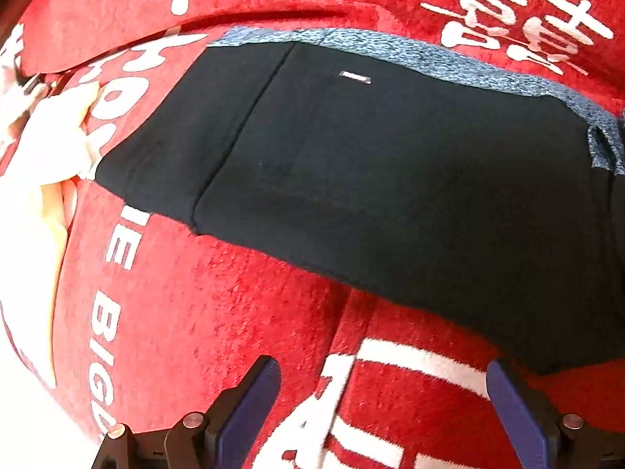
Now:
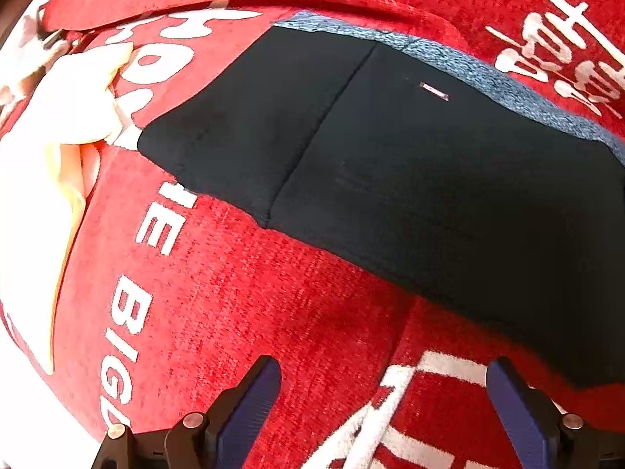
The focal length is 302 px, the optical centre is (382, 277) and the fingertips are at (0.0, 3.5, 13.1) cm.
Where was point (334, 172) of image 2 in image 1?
[253, 175]
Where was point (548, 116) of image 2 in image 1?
[486, 79]
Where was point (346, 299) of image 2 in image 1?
[278, 292]
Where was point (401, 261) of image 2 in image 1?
[320, 252]
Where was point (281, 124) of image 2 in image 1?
[206, 139]
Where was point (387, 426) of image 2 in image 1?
[333, 416]
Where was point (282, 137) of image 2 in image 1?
[206, 150]
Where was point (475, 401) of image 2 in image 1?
[420, 389]
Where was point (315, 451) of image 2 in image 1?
[265, 442]
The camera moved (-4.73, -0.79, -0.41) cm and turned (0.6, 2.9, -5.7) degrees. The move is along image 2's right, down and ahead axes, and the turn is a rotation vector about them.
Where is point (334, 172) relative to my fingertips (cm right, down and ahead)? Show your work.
In image 1: (253, 175)
Lens distortion: too large to triangulate
Estimated depth ~ 14.2 cm
Right of the camera ~ -2.4 cm
Down from the camera ~ -5.2 cm
From the fingertips = (right, down, depth) - fingertips = (-2.4, -5.2, 14.2) - (0.0, 3.5, 13.1) = (-2.4, -8.7, 1.1) cm
Would closing now pinch that exact spot? no
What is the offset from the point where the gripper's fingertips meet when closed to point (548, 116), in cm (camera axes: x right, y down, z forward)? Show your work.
In image 1: (486, 79)
Lens distortion: too large to triangulate
Estimated depth ~ 17.9 cm
Right of the camera ~ 12.6 cm
Down from the camera ~ -12.2 cm
From the fingertips = (right, down, depth) - fingertips = (12.6, -12.2, 17.9) - (0.0, 3.5, 13.1) = (12.6, -15.7, 4.8) cm
Would closing now pinch that exact spot? no
